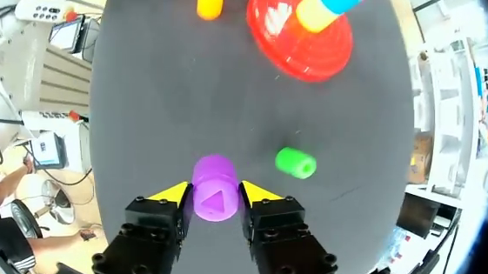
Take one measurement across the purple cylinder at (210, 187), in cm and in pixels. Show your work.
Physical span ≈ 2.5 cm
Edges: (193, 189), (238, 186)
Span in the image = √((238 - 193)² + (189 - 186)²) = 45 px
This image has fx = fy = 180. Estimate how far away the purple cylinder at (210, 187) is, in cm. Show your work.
Depth = focal length · physical span / span in the image = 180 · 2.5 / 45 = 10.0 cm
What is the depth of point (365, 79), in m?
0.245
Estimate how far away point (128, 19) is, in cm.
20.2
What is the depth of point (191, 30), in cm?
21.2
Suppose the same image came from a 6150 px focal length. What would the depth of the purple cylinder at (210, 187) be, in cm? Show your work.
Depth = focal length · physical span / span in the image = 6150 · 2.5 / 45 = 341.7 cm
